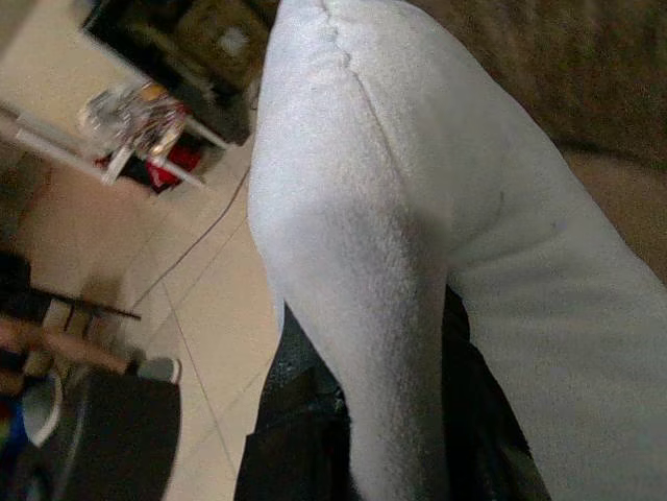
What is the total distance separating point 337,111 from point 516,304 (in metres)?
0.067

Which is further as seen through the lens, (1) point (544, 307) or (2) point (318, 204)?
(1) point (544, 307)

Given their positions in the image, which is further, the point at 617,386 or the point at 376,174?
the point at 617,386

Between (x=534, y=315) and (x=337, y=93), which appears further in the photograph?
(x=534, y=315)

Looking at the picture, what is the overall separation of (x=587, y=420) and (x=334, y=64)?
90mm

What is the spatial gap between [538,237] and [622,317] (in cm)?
2.8

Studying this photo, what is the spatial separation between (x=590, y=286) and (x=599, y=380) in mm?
23

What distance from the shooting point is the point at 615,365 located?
9.7 cm

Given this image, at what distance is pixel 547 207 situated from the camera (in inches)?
4.39

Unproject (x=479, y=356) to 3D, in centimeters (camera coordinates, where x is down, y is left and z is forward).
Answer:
(1.7, -2.3, 6.5)

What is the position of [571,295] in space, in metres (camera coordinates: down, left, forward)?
(0.012, -0.059, 0.104)

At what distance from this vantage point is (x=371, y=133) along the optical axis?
0.061m

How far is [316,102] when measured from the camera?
68 mm

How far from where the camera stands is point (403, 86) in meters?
0.071

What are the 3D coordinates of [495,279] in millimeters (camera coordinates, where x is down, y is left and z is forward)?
(8, -40, 103)

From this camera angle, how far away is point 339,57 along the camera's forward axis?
7.5 cm

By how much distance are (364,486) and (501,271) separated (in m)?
0.066

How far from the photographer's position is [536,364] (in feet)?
0.314

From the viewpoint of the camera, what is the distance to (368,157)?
0.059 metres

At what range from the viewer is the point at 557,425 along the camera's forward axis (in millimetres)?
90
